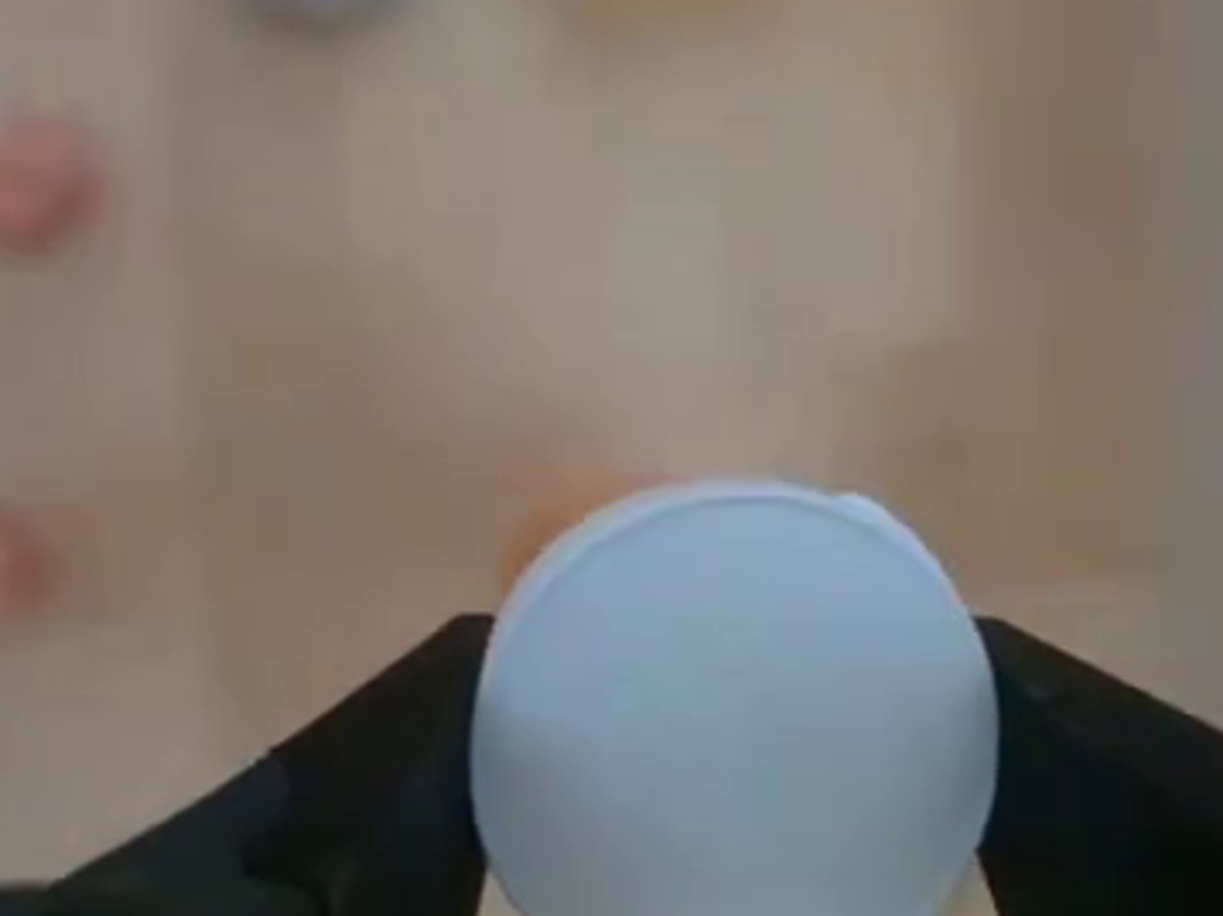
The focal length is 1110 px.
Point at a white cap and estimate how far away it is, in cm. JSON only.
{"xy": [736, 702], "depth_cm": 9.1}
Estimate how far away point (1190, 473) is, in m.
0.229
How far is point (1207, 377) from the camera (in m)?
0.228
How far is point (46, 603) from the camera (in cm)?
18.0
